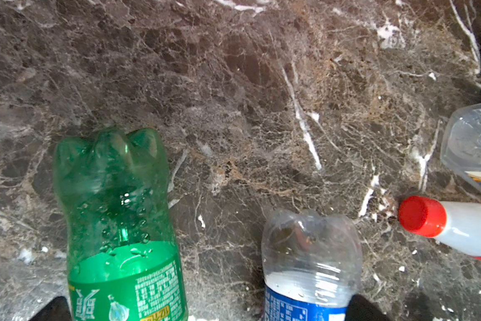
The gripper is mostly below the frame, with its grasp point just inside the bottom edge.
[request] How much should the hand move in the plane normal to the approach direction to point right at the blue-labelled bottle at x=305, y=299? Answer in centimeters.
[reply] right: 6 cm and down: 6 cm
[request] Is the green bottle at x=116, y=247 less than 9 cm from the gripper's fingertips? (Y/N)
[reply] Y
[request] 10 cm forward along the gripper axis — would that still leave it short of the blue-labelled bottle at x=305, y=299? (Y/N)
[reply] N
